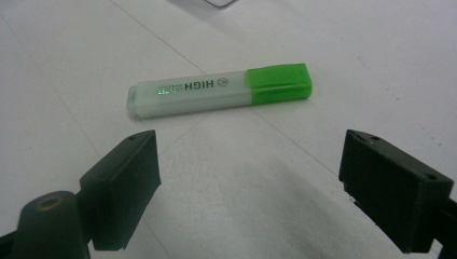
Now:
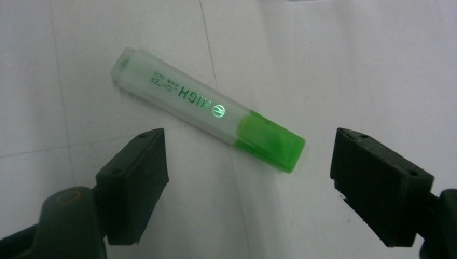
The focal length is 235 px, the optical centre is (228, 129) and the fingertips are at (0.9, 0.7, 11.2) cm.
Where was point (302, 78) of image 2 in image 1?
[269, 38]
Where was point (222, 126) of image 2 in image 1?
[233, 90]
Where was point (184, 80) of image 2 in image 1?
[184, 80]
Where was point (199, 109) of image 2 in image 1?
[208, 89]
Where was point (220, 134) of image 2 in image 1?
[235, 98]
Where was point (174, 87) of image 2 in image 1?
[179, 87]
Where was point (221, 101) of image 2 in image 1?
[220, 76]
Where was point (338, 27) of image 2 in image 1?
[269, 2]
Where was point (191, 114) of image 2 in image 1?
[204, 97]
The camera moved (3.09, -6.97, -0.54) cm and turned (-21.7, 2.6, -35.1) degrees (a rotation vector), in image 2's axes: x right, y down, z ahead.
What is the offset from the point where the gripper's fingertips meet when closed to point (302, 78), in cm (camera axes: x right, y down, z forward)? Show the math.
In image 1: (269, 38)
Lens distortion: small
With the camera's turn undone = (269, 38) rotated by (21.7, -2.6, 35.1) degrees = (351, -28)
Shift in y = -28 − 78 = -106 px
Pixels from centre = -28 − 129 = -157 px
Depth = (focal length × move down − pixels from centre × move ahead) ÷ shift = (235 × (-6.97) − (-157) × (-0.54)) ÷ (-106) = (-1637.95 − 84.78) ÷ (-106) = -1722.73 ÷ (-106) = 16.3 cm
Right of the camera = (x − centre x) × depth ÷ focal length = (302 − 228) × 16.3 ÷ 235 = 5.1 cm
Down from the camera = (y − centre y) × depth ÷ focal length = (78 − 129) × 16.3 ÷ 235 = -3.5 cm
From the fingertips = (right, down, depth) − fingertips = (5.1, -3.5, 16.3) − (0.9, 0.7, 11.2) = (4.2, -4.2, 5.1) cm
Between the fingers? no
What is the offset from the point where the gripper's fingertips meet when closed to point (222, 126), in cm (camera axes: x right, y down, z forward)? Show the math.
In image 1: (233, 90)
Lens distortion: small
With the camera's turn undone = (233, 90) rotated by (21.7, -2.6, 35.1) degrees = (277, 2)
Shift in y = 2 − 126 = -124 px
Pixels from centre = 2 − 129 = -127 px
Depth = (focal length × move down − pixels from centre × move ahead) ÷ shift = (235 × (-6.97) − (-127) × (-0.54)) ÷ (-124) = (-1637.95 − 68.58) ÷ (-124) = -1706.53 ÷ (-124) = 13.8 cm
Right of the camera = (x − centre x) × depth ÷ focal length = (222 − 228) × 13.8 ÷ 235 = -0.4 cm
Down from the camera = (y − centre y) × depth ÷ focal length = (126 − 129) × 13.8 ÷ 235 = -0.2 cm
From the fingertips = (right, down, depth) − fingertips = (-0.4, -0.2, 13.8) − (0.9, 0.7, 11.2) = (-1.3, -0.9, 2.6) cm
Between the fingers? no
